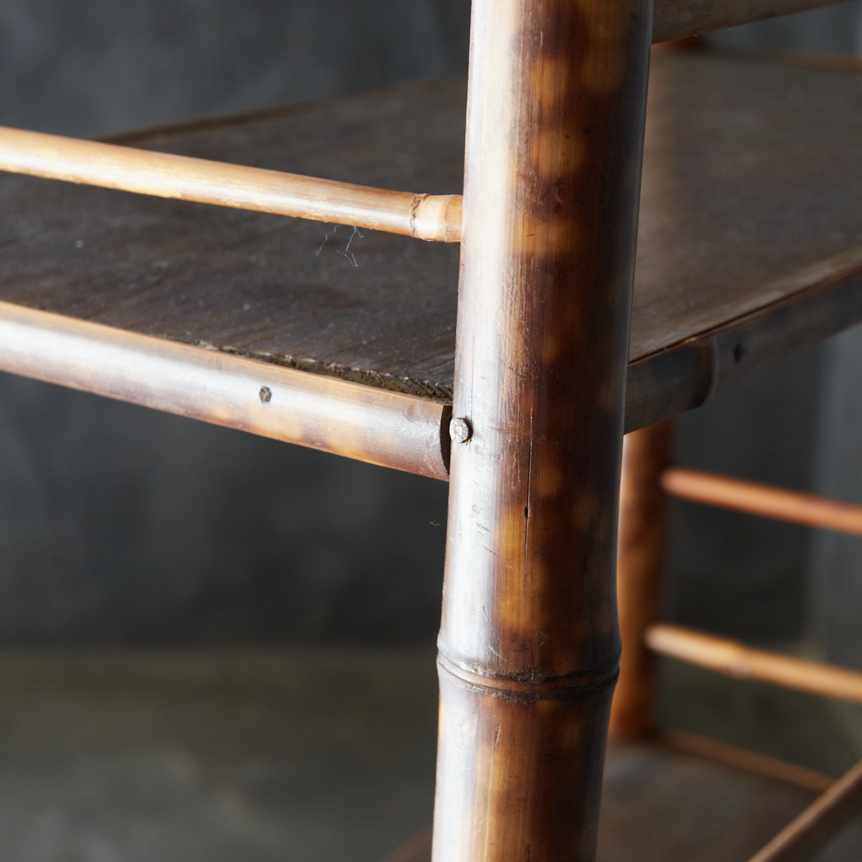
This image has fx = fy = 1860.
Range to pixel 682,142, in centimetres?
54.9

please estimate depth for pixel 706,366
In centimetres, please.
39.2

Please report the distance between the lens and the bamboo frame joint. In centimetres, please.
36.6

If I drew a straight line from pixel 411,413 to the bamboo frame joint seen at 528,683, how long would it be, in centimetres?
5.8

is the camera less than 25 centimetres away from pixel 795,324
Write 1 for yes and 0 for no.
0

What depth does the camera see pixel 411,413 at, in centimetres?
36.6

